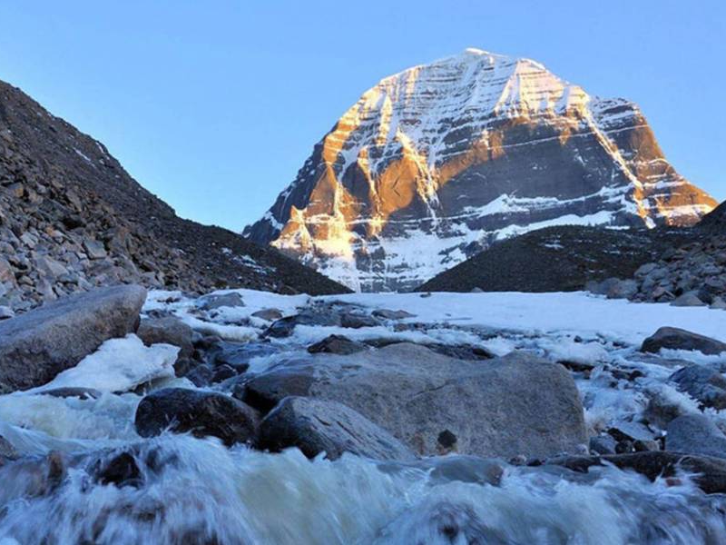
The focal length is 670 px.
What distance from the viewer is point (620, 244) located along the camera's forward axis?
5540 centimetres

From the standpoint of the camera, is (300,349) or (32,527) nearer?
(32,527)

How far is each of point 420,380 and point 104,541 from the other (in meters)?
3.10

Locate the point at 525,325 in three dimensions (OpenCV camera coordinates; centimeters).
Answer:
(333, 109, 1360)

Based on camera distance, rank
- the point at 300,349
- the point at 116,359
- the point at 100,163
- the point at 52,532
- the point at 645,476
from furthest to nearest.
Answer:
the point at 100,163
the point at 300,349
the point at 116,359
the point at 645,476
the point at 52,532

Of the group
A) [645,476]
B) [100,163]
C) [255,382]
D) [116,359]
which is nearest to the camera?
[645,476]

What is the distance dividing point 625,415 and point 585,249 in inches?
1957

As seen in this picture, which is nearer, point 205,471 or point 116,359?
point 205,471

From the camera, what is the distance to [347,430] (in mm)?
3746

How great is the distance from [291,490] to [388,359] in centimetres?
305

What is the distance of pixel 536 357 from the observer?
5786mm

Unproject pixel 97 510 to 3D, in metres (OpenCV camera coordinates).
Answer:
(-1.06, 0.95, 2.68)

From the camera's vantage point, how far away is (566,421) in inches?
196

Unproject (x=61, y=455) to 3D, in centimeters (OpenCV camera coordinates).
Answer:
(-137, 83, 305)

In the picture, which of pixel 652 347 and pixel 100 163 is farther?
pixel 100 163

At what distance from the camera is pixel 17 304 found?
31.5 ft

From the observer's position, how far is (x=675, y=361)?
8115 mm

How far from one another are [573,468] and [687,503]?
659mm

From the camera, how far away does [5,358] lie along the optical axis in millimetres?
5289

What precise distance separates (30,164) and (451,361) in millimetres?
22339

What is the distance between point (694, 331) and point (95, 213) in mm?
18719

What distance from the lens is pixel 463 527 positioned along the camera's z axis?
2.74m

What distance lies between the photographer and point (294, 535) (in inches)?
108
